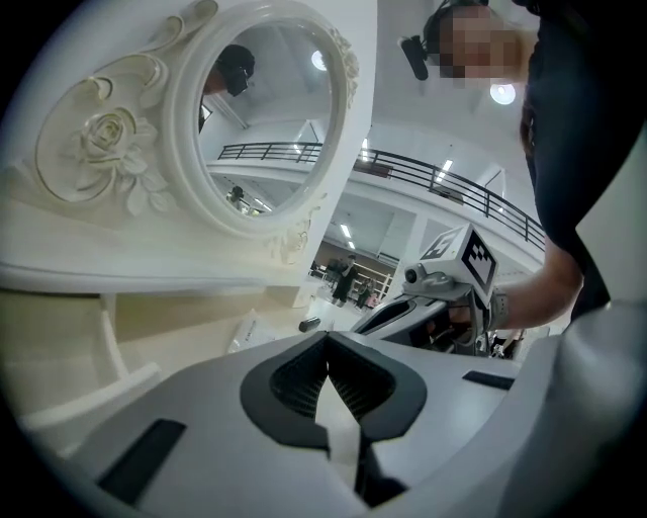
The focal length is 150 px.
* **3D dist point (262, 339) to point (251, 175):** 461.4 cm
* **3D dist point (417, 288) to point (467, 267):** 6.8 cm
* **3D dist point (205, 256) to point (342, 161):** 66.1 cm
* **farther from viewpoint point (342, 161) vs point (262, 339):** point (342, 161)
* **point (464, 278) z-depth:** 11.4 cm
